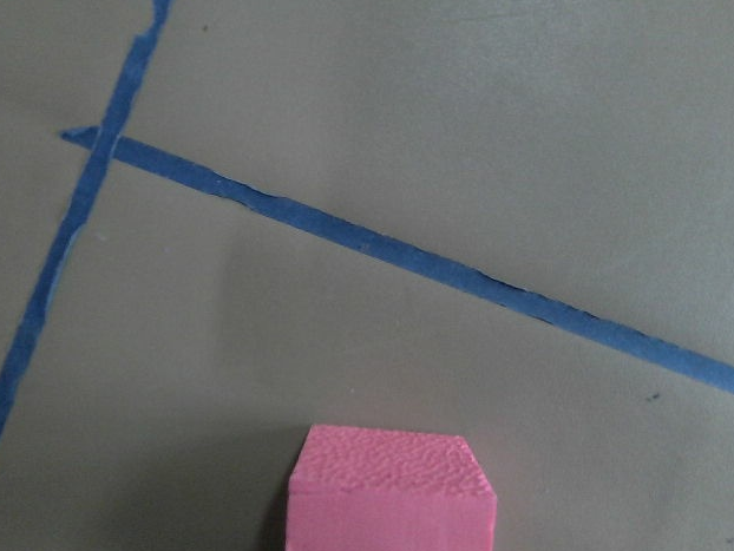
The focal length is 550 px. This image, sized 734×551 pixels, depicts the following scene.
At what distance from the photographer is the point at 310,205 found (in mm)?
221

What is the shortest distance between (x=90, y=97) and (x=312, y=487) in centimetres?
17.7

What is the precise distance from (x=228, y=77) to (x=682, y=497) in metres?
0.25

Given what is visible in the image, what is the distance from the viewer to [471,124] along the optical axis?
0.723ft

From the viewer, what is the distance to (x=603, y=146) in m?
0.22

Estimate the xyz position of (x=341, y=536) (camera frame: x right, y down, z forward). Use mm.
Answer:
(-7, 75, 157)

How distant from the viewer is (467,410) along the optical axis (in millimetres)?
219

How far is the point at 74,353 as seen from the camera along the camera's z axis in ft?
0.72

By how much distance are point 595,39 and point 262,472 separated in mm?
221

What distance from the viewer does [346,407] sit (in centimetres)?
22.0

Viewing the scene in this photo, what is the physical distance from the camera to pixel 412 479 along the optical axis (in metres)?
0.17

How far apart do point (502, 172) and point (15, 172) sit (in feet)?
0.65

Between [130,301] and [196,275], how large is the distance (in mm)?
29

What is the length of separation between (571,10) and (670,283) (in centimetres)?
11.8

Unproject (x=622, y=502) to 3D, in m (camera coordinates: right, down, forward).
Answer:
(0.102, 0.091, 0.219)

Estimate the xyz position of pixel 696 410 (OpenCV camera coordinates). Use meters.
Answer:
(0.132, 0.054, 0.219)

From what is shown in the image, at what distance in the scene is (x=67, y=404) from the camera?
0.22 metres

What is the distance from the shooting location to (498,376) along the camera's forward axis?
0.22 m
